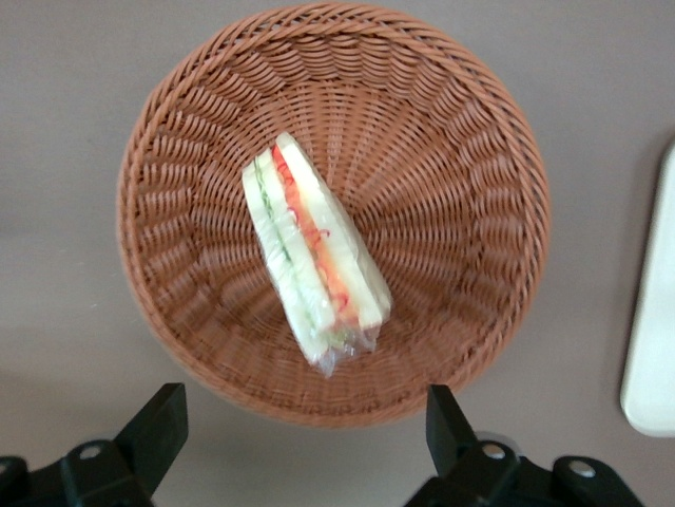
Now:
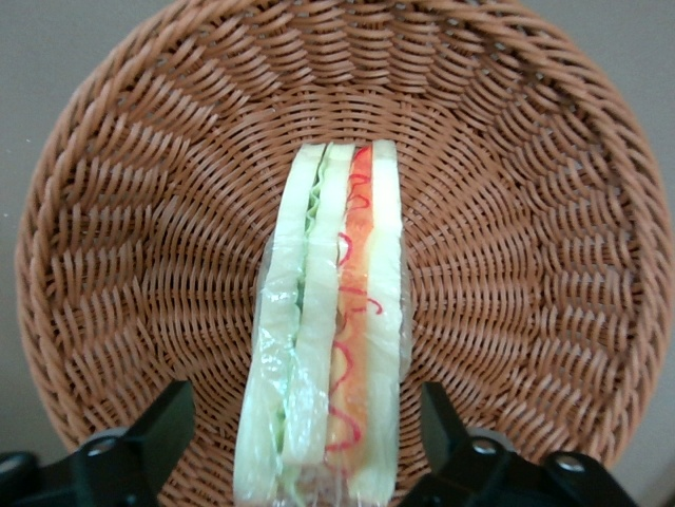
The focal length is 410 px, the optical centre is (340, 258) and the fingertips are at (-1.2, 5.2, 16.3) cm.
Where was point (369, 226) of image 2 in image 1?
[297, 193]
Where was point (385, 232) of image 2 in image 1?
[309, 190]
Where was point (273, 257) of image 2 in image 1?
[261, 239]
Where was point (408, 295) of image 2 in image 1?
[340, 216]
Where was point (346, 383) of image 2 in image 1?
[330, 281]
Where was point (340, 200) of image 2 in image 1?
[278, 188]
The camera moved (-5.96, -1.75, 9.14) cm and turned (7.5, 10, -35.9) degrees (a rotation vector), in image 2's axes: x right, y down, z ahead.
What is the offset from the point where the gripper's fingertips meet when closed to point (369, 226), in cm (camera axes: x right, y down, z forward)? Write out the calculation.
Same point in image 1: (297, 193)
Lens distortion: small
With the camera's turn undone = (297, 193) rotated by (-7.5, -10, 35.9) degrees = (260, 208)
Parallax in x = 260 - 369 = -109 px
Pixels from centre = 260 - 340 = -80 px
Depth = (focal length * move right - pixels from centre * move ahead) / parallax = (410 * (-5.96) - (-80) * 9.14) / (-109) = (-2443.6 - (-731.2)) / (-109) = -1712.4 / (-109) = 15.7 cm
Right of the camera = (x - centre x) * depth / focal length = (369 - 340) * 15.7 / 410 = 1.1 cm
Down from the camera = (y - centre y) * depth / focal length = (226 - 258) * 15.7 / 410 = -1.2 cm
From the fingertips = (right, down, depth) - fingertips = (1.1, -1.2, 15.7) - (-1.2, 5.2, 16.3) = (2.3, -6.4, -0.6) cm
Would the fingertips close on that exact spot? no
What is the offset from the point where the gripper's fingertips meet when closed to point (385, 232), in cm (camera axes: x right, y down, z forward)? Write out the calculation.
Same point in image 1: (309, 190)
Lens distortion: small
With the camera's turn undone = (309, 190) rotated by (-7.5, -10, 35.9) degrees = (271, 213)
Parallax in x = 271 - 385 = -114 px
Pixels from centre = 271 - 340 = -69 px
Depth = (focal length * move right - pixels from centre * move ahead) / parallax = (410 * (-5.96) - (-69) * 9.14) / (-114) = (-2443.6 - (-630.66)) / (-114) = -1812.94 / (-114) = 15.9 cm
Right of the camera = (x - centre x) * depth / focal length = (385 - 340) * 15.9 / 410 = 1.7 cm
Down from the camera = (y - centre y) * depth / focal length = (232 - 258) * 15.9 / 410 = -1.0 cm
From the fingertips = (right, down, depth) - fingertips = (1.7, -1.0, 15.9) - (-1.2, 5.2, 16.3) = (2.9, -6.2, -0.4) cm
Would the fingertips close on that exact spot? no
